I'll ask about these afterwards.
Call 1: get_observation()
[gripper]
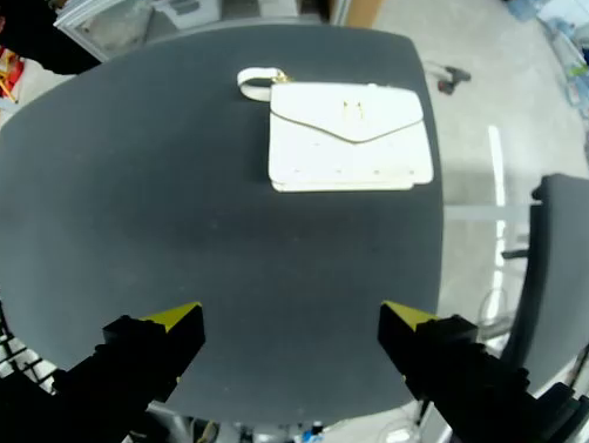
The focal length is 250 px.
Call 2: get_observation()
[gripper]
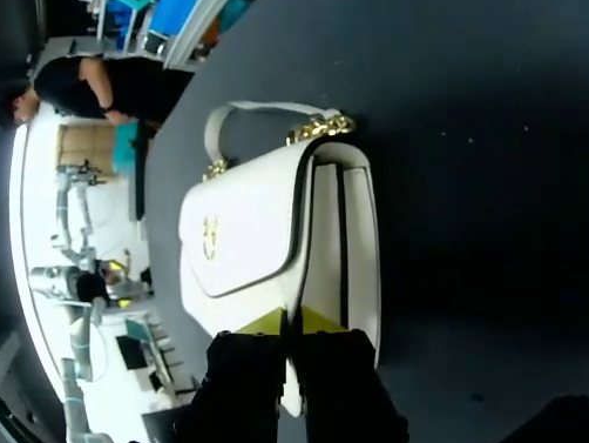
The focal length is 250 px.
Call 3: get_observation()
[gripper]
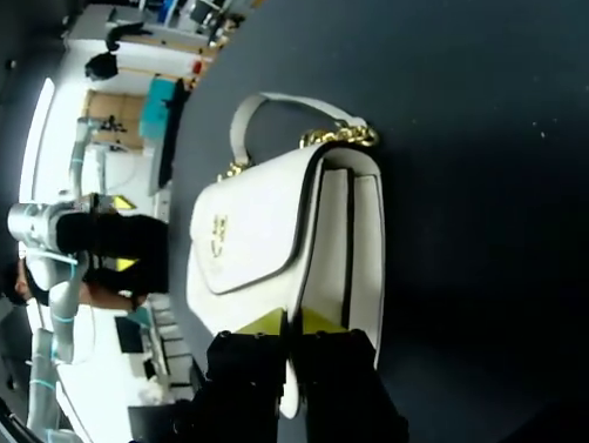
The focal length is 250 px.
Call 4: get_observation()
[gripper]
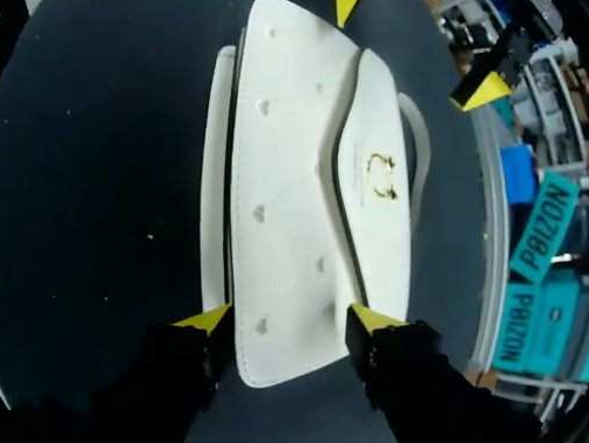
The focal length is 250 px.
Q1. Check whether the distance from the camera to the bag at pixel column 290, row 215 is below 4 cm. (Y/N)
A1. N.

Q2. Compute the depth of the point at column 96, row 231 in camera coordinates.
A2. 10.2 cm.

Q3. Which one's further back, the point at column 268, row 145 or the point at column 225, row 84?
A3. The point at column 225, row 84.

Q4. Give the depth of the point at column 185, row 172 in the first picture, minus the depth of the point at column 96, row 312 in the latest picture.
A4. 22.5 cm.

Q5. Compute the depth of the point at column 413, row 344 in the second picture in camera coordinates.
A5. 11.6 cm.

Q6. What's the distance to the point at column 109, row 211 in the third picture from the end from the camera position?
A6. 252.5 cm.

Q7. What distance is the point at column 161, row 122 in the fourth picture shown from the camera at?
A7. 12.2 cm.

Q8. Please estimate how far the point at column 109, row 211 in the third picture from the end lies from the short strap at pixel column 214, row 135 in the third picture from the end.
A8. 316.4 cm.

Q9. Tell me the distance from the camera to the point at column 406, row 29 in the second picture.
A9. 10.1 cm.

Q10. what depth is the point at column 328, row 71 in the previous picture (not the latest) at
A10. 16.9 cm.

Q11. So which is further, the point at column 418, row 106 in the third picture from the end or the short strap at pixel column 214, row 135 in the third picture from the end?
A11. The short strap at pixel column 214, row 135 in the third picture from the end.

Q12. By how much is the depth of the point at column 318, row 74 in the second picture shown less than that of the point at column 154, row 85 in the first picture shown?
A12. 16.0 cm.

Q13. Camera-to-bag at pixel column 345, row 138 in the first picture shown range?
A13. 26.1 cm.

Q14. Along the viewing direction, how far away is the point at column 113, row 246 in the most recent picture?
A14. 10.7 cm.

